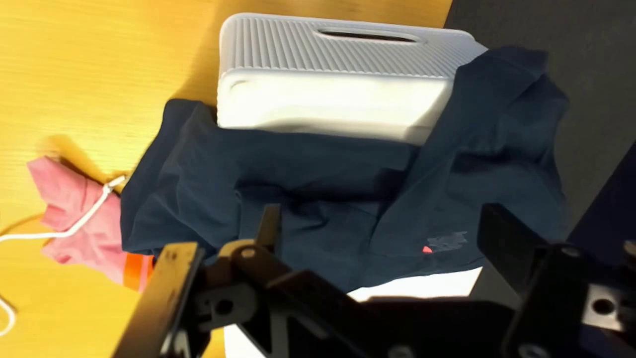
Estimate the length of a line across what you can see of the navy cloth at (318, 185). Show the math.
Physical size ≈ 43.7 cm
Edges: (121, 217), (552, 149)
Size in the image = √((552 − 121)² + (217 − 149)²) = 436 px
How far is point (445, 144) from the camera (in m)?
0.262
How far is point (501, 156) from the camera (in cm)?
28.6
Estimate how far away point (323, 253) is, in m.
0.307
